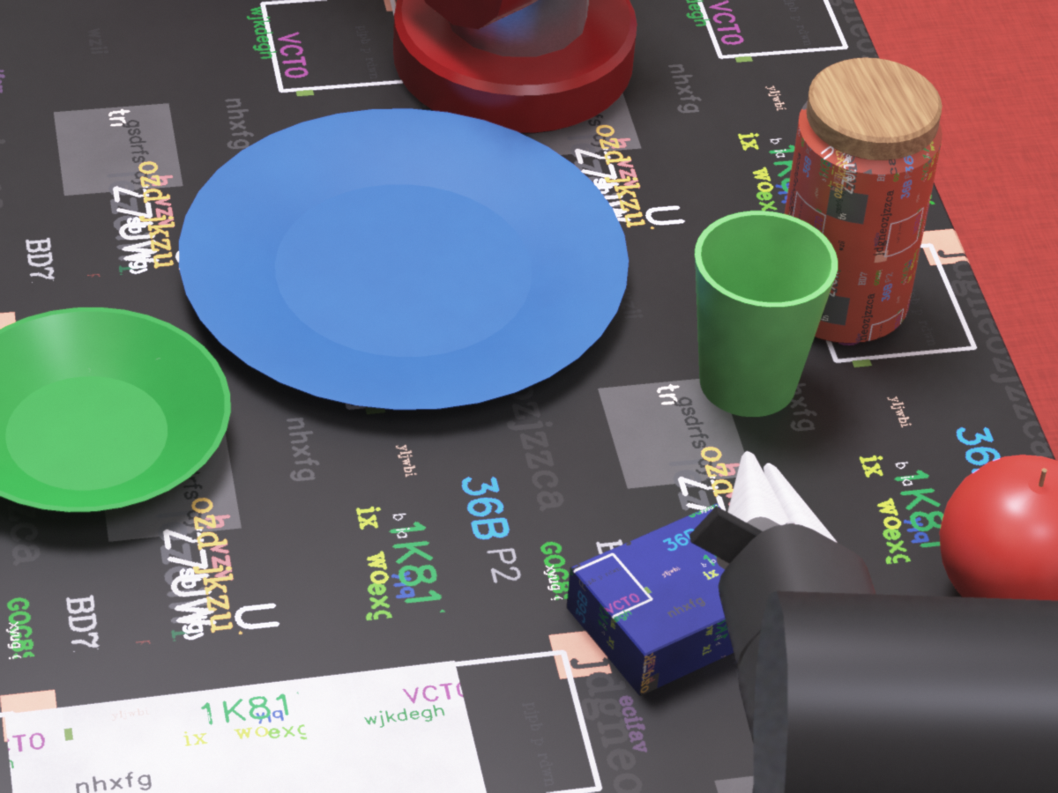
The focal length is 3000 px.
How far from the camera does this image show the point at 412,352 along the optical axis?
1.559 metres

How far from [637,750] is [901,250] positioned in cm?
32.0

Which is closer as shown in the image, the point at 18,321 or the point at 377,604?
the point at 377,604

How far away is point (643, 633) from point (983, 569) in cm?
16.4

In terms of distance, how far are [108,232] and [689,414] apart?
33.3 cm

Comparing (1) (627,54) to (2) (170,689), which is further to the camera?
(1) (627,54)

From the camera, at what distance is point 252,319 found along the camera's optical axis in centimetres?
155.9

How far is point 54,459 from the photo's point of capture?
149.0cm

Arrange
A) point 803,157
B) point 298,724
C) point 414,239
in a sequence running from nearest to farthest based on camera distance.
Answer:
point 298,724
point 803,157
point 414,239

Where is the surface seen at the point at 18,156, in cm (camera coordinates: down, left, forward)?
(-13.3, 28.2, 165.9)

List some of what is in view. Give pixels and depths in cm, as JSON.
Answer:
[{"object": "plate", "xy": [403, 259], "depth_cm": 161.0}]

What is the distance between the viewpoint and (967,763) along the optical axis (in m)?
0.849

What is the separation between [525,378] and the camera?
1.533 metres

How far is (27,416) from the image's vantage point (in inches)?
59.46

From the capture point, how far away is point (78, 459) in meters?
1.491

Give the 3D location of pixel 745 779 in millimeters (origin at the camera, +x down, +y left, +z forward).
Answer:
(176, -99, 1376)

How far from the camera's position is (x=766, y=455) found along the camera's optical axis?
5.005 ft

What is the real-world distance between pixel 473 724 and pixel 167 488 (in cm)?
19.5
